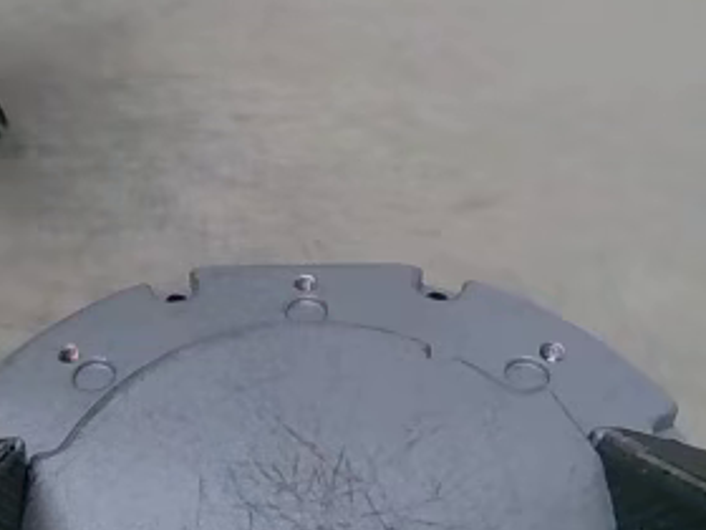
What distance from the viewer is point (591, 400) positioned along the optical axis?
0.370ft

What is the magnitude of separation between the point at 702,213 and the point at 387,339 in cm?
9.0

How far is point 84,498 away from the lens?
0.095m

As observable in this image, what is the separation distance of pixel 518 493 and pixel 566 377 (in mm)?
19

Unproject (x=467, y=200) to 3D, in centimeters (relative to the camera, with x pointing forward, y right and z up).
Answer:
(17.9, 1.9, 1.1)

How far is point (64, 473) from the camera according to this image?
9.7 cm

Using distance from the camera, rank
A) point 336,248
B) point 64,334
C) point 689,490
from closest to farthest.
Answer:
point 689,490
point 64,334
point 336,248

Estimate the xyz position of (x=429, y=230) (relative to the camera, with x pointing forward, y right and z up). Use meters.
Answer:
(0.171, 0.012, 0.005)

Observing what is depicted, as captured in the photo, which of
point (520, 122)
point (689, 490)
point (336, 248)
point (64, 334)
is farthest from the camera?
point (520, 122)

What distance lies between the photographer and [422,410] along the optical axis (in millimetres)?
107

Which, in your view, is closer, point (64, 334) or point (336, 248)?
point (64, 334)

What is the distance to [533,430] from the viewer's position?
0.349ft

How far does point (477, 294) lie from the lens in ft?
0.408

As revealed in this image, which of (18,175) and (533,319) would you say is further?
(18,175)

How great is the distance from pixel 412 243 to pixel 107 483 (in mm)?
83

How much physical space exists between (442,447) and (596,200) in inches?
3.59

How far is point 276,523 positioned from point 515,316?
0.138ft

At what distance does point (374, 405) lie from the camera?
0.107 m

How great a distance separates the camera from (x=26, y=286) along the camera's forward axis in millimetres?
149

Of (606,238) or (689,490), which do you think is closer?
(689,490)

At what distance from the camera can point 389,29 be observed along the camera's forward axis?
0.726ft

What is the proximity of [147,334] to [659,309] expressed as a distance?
3.34 inches

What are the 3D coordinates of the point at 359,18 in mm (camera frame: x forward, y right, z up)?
(223, 1, 52)
